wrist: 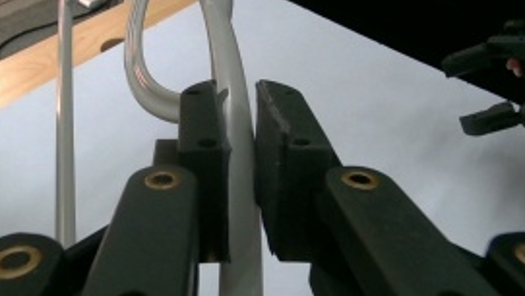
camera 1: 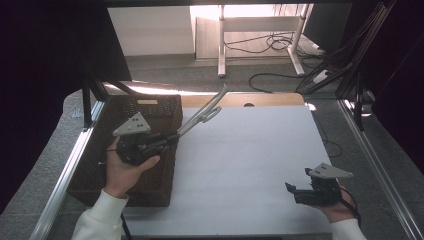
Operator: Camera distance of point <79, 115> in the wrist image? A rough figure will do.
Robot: 42 cm
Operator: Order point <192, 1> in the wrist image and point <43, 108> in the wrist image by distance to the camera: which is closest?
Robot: Point <43, 108> in the wrist image
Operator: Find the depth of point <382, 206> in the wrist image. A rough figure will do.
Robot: 8 cm
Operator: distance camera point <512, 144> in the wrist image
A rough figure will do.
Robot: 51 cm
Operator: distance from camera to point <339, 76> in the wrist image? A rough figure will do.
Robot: 55 cm
